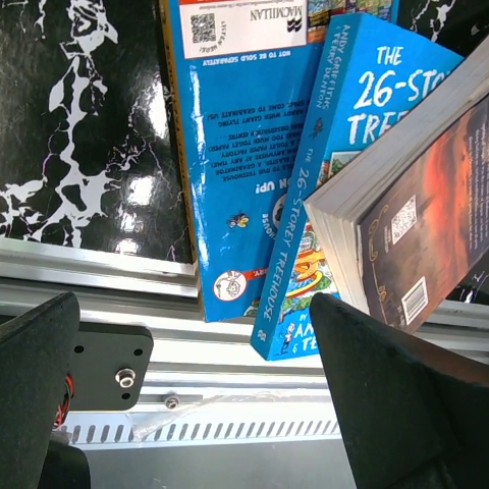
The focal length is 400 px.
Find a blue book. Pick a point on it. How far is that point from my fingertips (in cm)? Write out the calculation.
Where the fingertips would meet: pixel (198, 300), depth ≈ 14.9 cm
Blue book: pixel (379, 68), depth ≈ 19.9 cm
Forward = object depth − fingertip depth = 19.9 − 14.9 = 5.0 cm
Right of the fingertips ≈ 9.1 cm
Down from the fingertips ≈ -11.0 cm
Distance = √(forward² + right² + down²) = √(5.0² + 9.1² + (-11.0)²) = 15.1 cm
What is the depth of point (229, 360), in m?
0.32
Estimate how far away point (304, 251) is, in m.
0.23
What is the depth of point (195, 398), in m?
0.32
